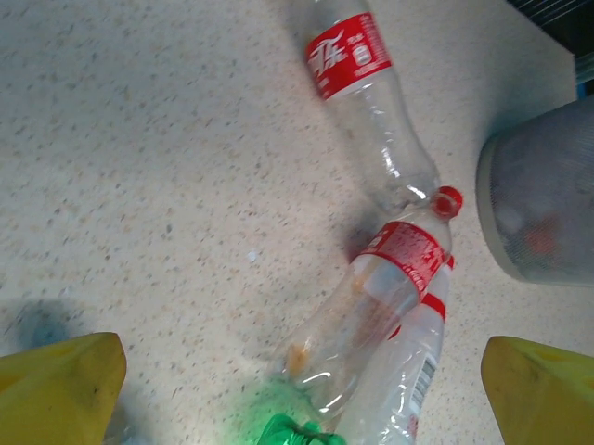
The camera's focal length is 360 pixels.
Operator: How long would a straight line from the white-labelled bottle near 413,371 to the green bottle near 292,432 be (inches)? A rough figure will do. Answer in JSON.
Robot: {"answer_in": 4}
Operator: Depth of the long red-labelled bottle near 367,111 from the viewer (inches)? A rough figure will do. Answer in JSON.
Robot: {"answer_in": 12}
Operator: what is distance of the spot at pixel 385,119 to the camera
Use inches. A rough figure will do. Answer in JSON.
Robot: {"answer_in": 12}
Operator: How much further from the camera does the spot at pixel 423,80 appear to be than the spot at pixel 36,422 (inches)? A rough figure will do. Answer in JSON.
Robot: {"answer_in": 14}
